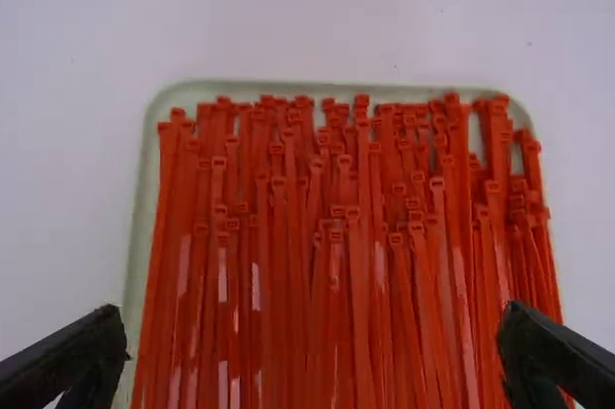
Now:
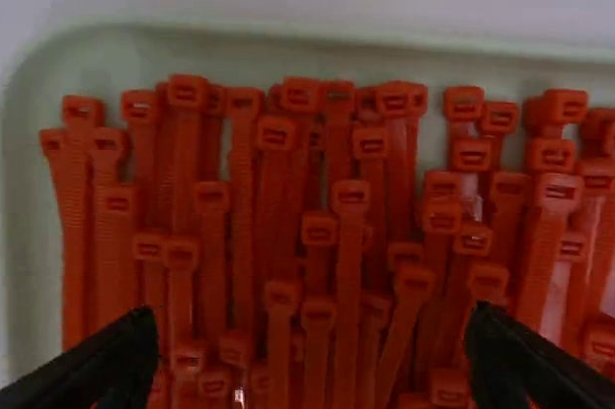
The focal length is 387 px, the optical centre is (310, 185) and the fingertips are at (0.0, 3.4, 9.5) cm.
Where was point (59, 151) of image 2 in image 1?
[166, 130]
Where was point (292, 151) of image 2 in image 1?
[264, 122]
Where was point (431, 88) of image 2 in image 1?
[317, 100]
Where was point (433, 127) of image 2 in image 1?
[320, 114]
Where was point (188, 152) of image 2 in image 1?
[222, 126]
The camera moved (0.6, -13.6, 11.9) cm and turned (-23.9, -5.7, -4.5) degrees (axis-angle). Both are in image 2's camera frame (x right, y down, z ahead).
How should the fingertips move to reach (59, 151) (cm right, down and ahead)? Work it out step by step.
Match in image 1: (166, 130)
Lens distortion: small
Without the rotation = (166, 130) rotated by (23.9, 5.7, 4.5) degrees = (201, -63)
Shift in y = -63 - 151 = -214 px
Pixels from centre = -63 - 185 = -248 px
Depth = (focal length * move down - pixels from centre * move ahead) / shift = (387 * (-13.6) - (-248) * 11.9) / (-214) = (-5263.2 - (-2951.2)) / (-214) = -2312 / (-214) = 10.8 cm
Right of the camera = (x - centre x) * depth / focal length = (59 - 310) * 10.8 / 387 = -7.0 cm
Down from the camera = (y - centre y) * depth / focal length = (151 - 185) * 10.8 / 387 = -0.9 cm
Offset = (right, down, depth) - fingertips = (-7.0, -0.9, 10.8) - (0.0, 3.4, 9.5) = (-7.0, -4.3, 1.3) cm
Between the fingers? no
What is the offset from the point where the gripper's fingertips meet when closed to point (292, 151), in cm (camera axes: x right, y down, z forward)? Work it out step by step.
Match in image 1: (264, 122)
Lens distortion: small
Without the rotation = (264, 122) rotated by (23.9, 5.7, 4.5) degrees = (312, -69)
Shift in y = -69 - 151 = -220 px
Pixels from centre = -69 - 185 = -254 px
Depth = (focal length * move down - pixels from centre * move ahead) / shift = (387 * (-13.6) - (-254) * 11.9) / (-220) = (-5263.2 - (-3022.6)) / (-220) = -2240.6 / (-220) = 10.2 cm
Right of the camera = (x - centre x) * depth / focal length = (292 - 310) * 10.2 / 387 = -0.5 cm
Down from the camera = (y - centre y) * depth / focal length = (151 - 185) * 10.2 / 387 = -0.9 cm
Offset = (right, down, depth) - fingertips = (-0.5, -0.9, 10.2) - (0.0, 3.4, 9.5) = (-0.5, -4.3, 0.7) cm
Between the fingers? no
